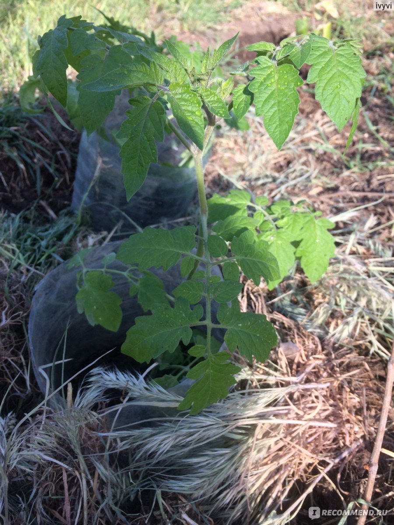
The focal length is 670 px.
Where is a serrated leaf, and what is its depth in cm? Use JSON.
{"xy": [141, 140], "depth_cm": 56.9}
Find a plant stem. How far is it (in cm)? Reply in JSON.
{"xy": [204, 231], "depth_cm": 67.4}
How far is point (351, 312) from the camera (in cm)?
88.0
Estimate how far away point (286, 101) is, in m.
0.565
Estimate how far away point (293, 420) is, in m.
0.712
